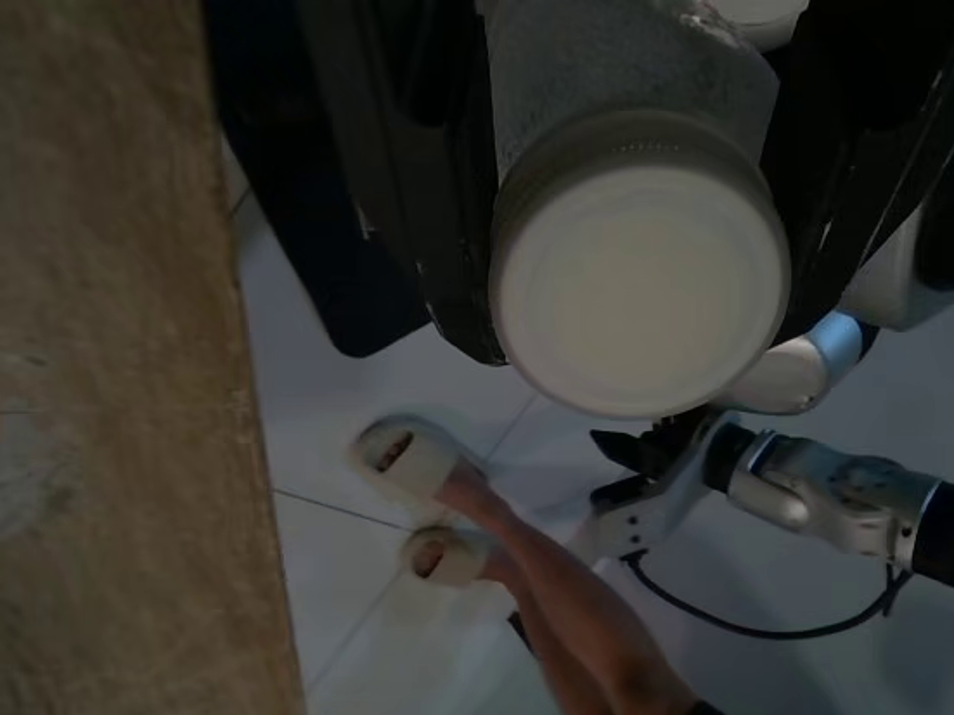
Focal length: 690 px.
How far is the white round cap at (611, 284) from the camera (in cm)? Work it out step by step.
Physical size ≈ 3.3 cm
Edge pixels: (494, 277), (786, 296)
Size in pixels = √((786 − 494)² + (296 − 277)²) = 293 px
Depth = focal length × physical size / size in pixels = 690 × 3.3 / 293 = 7.8 cm
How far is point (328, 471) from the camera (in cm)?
99.7
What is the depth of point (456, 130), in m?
0.064
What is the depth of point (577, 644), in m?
0.923
